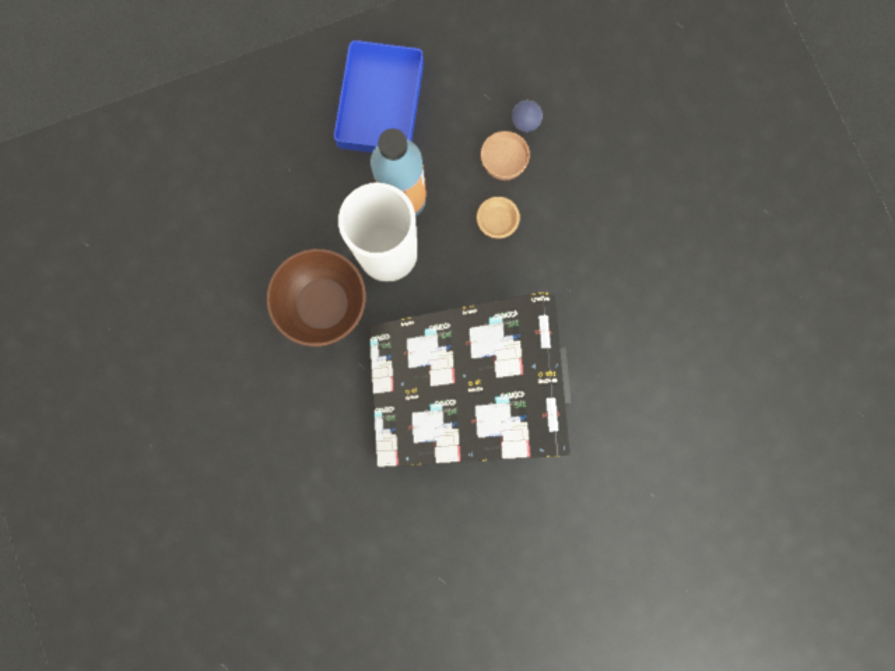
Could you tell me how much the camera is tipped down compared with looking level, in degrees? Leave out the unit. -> 82
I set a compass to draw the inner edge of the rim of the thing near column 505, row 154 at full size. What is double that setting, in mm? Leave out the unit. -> 57
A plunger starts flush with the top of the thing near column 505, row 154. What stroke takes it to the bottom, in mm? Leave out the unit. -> 13
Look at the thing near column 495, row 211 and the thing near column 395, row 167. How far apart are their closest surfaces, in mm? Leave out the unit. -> 67
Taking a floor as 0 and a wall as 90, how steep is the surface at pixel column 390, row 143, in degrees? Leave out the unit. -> 0
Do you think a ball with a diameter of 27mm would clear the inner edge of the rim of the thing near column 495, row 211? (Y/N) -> Y
